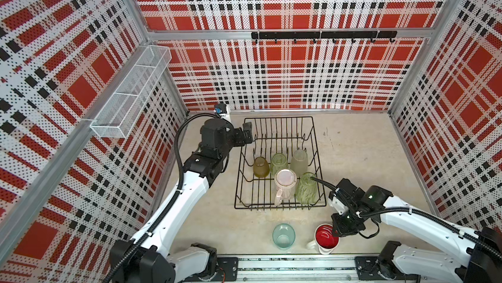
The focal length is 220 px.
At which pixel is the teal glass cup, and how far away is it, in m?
(283, 235), 0.816 m
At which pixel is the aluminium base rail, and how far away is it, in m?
(305, 280), 0.736 m
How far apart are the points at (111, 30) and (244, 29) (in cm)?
46.5
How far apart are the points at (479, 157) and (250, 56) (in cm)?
96.1
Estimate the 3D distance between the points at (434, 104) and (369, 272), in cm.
72.4
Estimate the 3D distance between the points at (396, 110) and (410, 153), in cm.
25.2
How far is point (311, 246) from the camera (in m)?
0.75
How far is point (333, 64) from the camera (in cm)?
106.4
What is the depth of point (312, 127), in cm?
102.3
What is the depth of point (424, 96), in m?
1.01
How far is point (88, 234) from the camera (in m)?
0.64
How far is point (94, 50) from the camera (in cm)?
67.2
